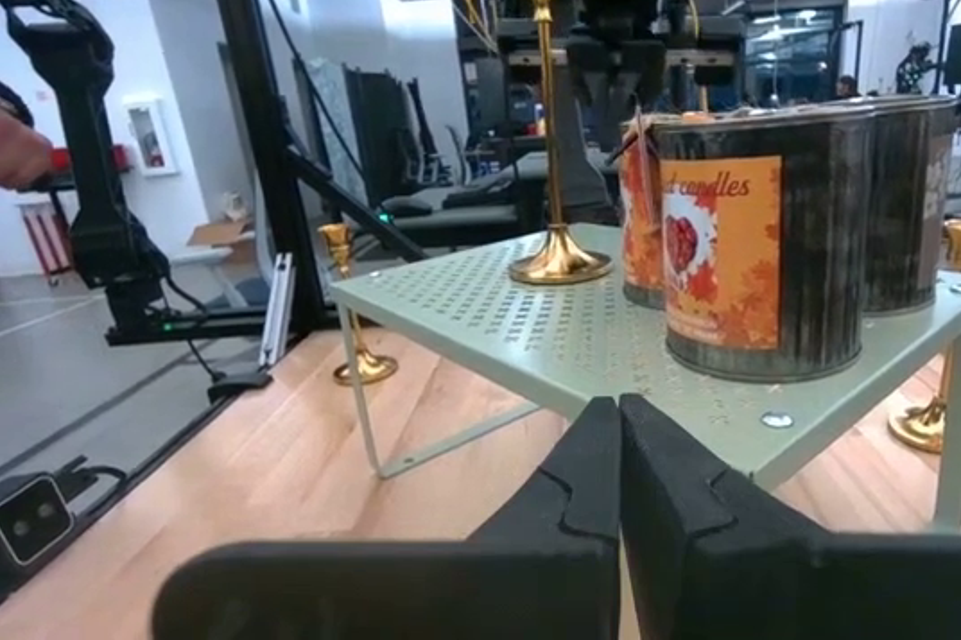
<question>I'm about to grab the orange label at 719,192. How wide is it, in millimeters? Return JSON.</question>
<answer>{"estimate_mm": 37}</answer>
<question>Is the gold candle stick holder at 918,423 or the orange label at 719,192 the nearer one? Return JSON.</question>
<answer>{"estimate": "orange label"}</answer>
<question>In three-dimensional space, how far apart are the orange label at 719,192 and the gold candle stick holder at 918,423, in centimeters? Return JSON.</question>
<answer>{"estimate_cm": 36.6}</answer>
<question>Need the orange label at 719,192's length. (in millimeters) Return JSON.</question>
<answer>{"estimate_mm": 58}</answer>
